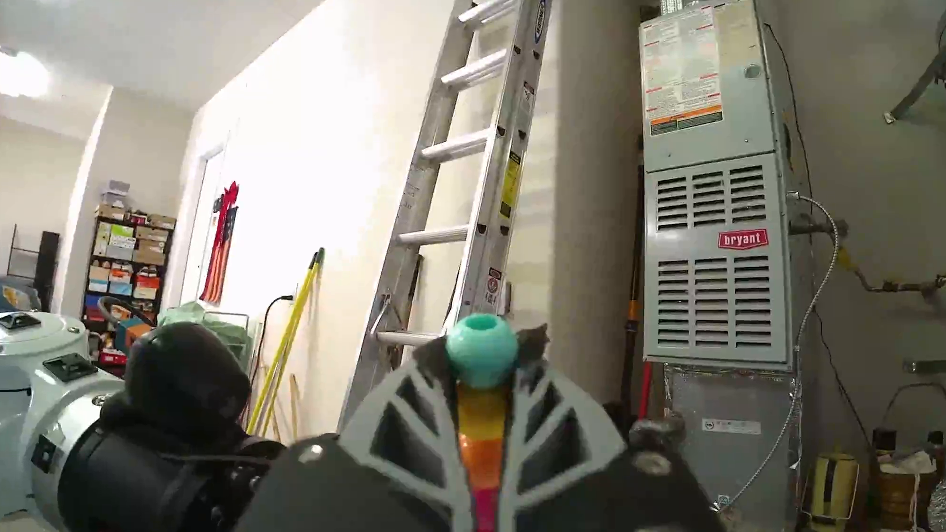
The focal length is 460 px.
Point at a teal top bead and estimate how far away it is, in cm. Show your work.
Position in the image: (479, 344)
Edges: (470, 316), (497, 384)
Size in pixels = √((497 - 470)² + (384 - 316)²) = 73 px
True size ≈ 1.6 cm
Distance = focal length × true size / size in pixels = 460 × 1.6 / 73 = 10.1 cm
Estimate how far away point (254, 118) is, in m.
3.290
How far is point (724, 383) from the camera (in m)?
1.174
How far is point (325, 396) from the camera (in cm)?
200.6
